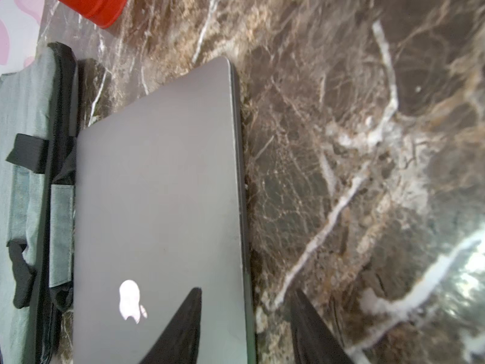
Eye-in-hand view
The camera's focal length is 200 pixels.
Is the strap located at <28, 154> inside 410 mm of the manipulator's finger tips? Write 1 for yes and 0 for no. 1
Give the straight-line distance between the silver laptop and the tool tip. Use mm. 87 mm
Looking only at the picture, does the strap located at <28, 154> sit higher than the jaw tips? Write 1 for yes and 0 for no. 1
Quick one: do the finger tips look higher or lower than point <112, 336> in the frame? higher
